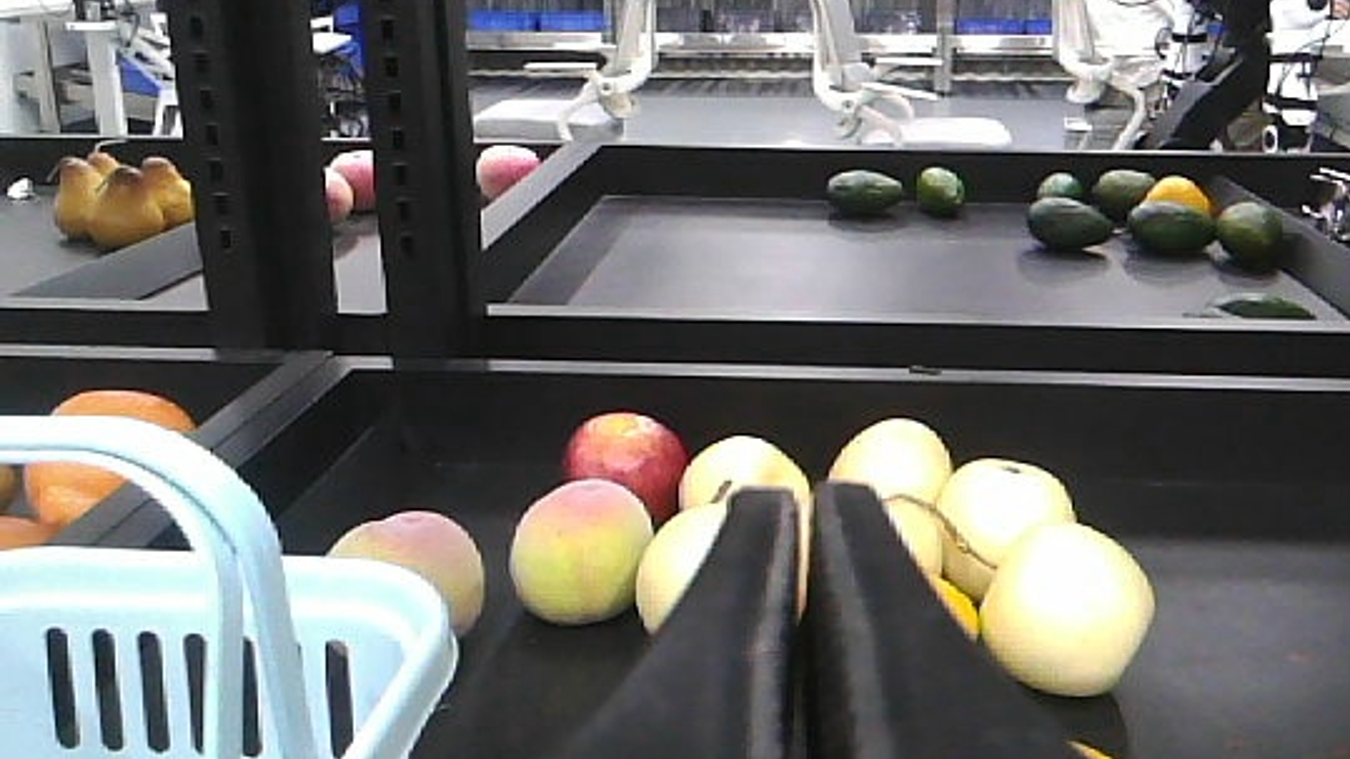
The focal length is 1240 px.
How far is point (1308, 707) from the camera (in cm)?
60.8
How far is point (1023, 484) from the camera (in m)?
0.683
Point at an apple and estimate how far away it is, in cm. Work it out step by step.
Pixel: (419, 542)
Edge pixels: (367, 523), (484, 595)
Apparent span = √((484 − 367)² + (595 − 523)²) = 137 px
True span ≈ 7.1 cm
Depth = focal length × true span / apparent span = 1240 × 7.1 / 137 = 64.3 cm
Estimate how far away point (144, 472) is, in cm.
28.9
